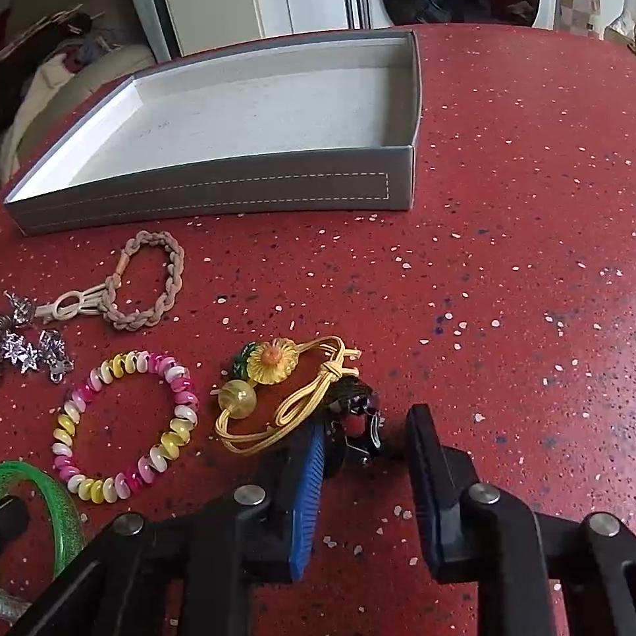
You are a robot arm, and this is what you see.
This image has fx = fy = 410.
Q1. Please identify which of the flower at (x=269, y=361) and the shallow grey tray is nearest the camera.
A1. Should be the flower.

